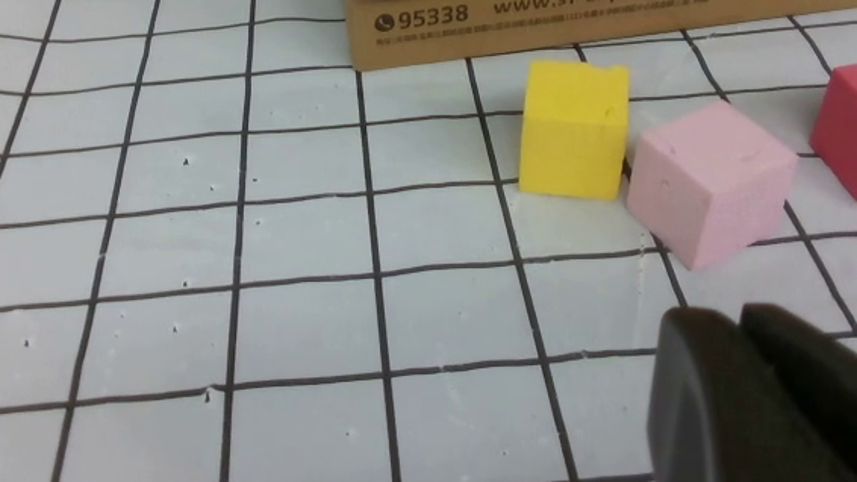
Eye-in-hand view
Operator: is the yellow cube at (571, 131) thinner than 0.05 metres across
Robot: Yep
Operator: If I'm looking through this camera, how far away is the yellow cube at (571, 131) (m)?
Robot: About 0.319 metres.
